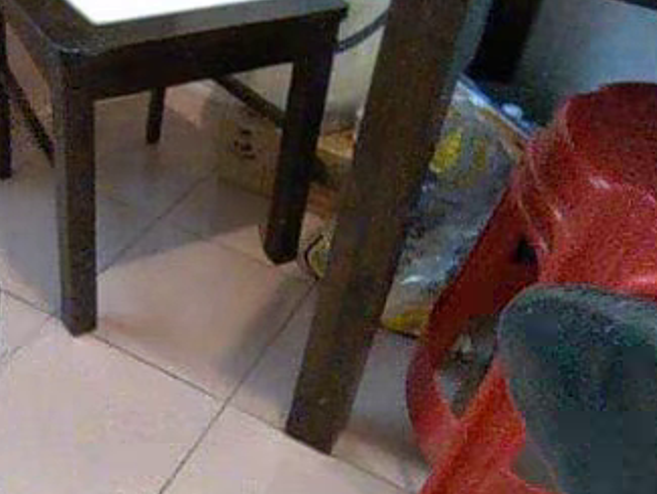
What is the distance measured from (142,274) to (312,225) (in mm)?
276

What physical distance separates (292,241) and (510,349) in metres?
1.086

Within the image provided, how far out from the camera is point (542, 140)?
2.611 feet

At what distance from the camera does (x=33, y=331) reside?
1012 mm

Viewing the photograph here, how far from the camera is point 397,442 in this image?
3.277ft

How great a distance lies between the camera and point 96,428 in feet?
3.033

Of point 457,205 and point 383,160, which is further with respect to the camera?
point 457,205

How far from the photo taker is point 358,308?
32.60 inches

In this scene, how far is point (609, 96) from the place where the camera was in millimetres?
804

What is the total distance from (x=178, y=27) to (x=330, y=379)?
16.31 inches

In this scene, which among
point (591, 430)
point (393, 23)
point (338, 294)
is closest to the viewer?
point (591, 430)

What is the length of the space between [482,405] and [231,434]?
0.988 feet

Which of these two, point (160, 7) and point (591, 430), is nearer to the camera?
point (591, 430)

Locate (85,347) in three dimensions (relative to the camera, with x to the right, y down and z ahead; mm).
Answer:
(-307, 127, 1010)

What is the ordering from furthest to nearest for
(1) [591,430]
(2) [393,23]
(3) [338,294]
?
(3) [338,294] → (2) [393,23] → (1) [591,430]

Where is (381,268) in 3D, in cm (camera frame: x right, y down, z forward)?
(4.7, 2.0, 78.7)

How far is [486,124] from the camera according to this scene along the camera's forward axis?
0.978m

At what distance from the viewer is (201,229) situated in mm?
1230

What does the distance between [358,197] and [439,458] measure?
0.308 metres

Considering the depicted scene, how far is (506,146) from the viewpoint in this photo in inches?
38.37

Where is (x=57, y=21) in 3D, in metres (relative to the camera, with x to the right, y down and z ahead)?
(-0.290, -0.242, 0.850)

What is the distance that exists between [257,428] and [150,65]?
1.428ft

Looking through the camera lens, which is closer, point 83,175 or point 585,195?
point 585,195
